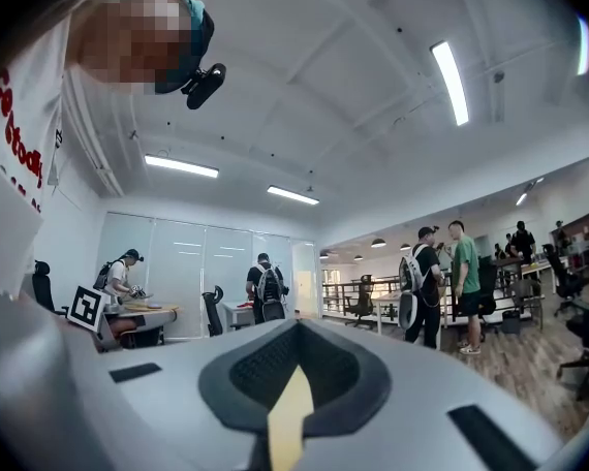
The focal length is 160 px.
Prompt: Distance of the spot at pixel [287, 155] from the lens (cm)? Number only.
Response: 318.0

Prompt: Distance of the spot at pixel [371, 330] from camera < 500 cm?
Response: Yes

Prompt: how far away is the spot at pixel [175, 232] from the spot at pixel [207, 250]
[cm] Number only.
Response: 76.8

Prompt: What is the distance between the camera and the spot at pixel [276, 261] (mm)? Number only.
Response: 3888

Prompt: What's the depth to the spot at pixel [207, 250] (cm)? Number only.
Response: 308.2

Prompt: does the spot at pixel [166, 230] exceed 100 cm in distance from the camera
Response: Yes

